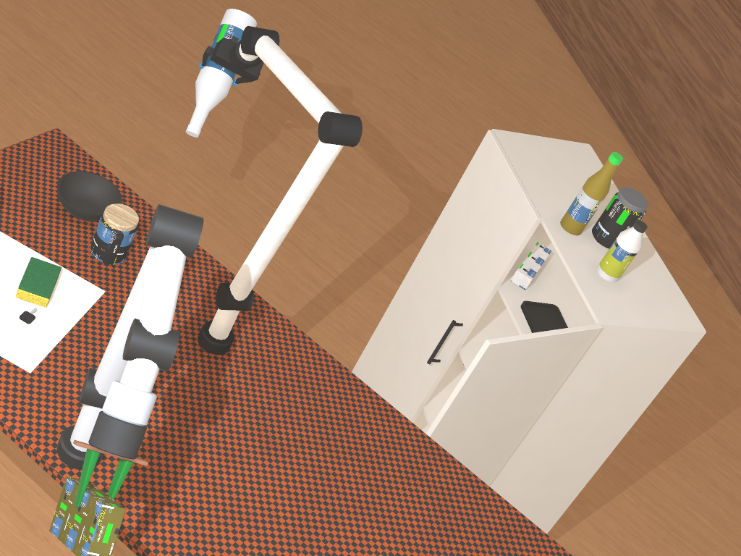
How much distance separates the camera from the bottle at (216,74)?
about 9.4 feet

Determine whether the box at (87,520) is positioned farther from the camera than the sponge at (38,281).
no

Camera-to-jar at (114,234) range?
about 9.2 feet

